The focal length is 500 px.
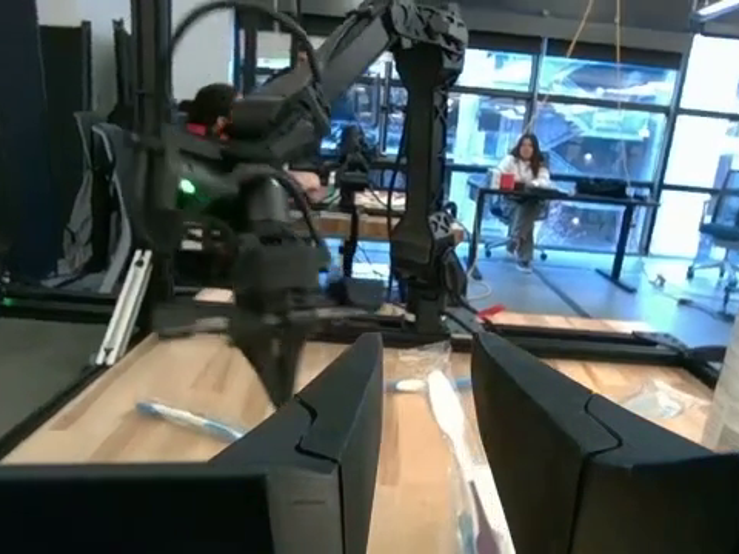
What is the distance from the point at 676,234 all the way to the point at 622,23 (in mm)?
1907

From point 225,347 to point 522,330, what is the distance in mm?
408

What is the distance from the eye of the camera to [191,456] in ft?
1.400

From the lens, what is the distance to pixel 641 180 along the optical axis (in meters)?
4.397

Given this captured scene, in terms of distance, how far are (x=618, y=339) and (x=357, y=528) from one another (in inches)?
29.02

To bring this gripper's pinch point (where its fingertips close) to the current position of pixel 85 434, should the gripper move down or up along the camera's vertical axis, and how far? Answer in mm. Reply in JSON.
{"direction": "down", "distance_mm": 120}

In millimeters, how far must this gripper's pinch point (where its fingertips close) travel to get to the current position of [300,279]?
287

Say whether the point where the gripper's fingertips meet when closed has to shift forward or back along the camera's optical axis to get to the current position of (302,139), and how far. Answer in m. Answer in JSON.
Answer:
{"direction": "forward", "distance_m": 0.318}

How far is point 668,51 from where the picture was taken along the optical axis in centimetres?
415.3

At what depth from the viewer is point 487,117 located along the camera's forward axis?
4370 millimetres

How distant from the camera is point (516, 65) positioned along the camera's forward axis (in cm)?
426.0

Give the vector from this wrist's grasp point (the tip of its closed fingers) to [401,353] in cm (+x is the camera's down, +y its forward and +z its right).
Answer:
(8.1, 54.4, 2.6)

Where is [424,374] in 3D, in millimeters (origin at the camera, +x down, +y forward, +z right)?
(116, 599, 66)

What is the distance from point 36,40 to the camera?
297.0 centimetres

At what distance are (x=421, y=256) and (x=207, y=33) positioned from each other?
3409mm

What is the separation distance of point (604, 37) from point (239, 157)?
15.492 ft

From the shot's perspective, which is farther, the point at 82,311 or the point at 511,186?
the point at 511,186

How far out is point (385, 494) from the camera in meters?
0.395

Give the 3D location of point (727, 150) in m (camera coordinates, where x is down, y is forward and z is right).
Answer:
(-1.131, 4.286, 3.189)

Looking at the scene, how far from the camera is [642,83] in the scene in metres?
4.225

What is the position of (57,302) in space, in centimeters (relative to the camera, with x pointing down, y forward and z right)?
(3.5, 69.7, -42.5)

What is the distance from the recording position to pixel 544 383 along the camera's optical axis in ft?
0.255

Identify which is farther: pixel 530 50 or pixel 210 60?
pixel 530 50

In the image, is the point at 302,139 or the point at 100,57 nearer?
the point at 302,139

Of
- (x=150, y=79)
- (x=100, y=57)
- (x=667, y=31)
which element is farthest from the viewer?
(x=667, y=31)

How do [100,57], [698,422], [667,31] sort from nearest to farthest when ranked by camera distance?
[698,422] < [100,57] < [667,31]

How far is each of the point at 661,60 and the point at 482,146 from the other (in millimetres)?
1682
